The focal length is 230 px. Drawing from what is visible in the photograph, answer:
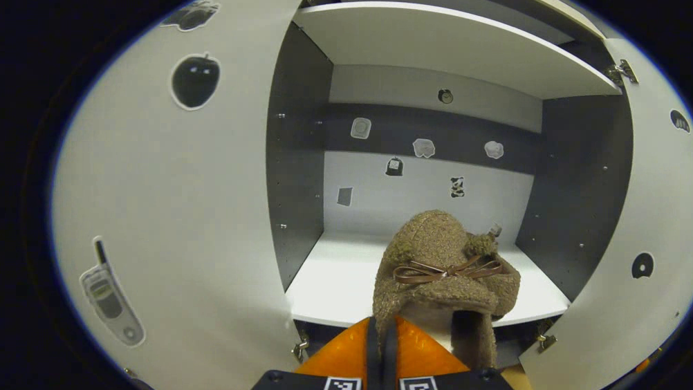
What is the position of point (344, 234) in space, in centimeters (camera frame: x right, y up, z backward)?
(-0.7, -11.1, -54.1)

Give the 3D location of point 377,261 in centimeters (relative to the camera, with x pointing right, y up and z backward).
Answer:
(6.2, -15.2, -42.7)

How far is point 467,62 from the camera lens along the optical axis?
12.04 inches

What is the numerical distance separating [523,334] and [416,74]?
0.739 m

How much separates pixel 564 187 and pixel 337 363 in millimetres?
523

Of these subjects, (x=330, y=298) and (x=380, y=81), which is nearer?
(x=330, y=298)

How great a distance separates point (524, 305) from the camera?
0.791 ft

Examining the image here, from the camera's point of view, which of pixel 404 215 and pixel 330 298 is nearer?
pixel 330 298

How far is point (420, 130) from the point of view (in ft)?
1.470

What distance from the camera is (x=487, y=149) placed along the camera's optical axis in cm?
42.2

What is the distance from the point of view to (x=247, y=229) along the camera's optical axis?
0.203 meters

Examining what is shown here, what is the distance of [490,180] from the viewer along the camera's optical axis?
44.0 cm

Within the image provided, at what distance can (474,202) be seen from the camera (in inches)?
18.23

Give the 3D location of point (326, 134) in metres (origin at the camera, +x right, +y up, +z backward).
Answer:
(-0.050, 0.158, -0.492)

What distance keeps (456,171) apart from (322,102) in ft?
1.110

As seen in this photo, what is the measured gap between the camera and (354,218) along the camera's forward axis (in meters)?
0.538

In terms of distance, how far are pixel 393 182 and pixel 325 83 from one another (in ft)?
0.969

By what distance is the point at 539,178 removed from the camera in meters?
0.385

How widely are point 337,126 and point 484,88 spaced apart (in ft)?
1.151

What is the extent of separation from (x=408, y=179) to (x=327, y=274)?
0.952 ft
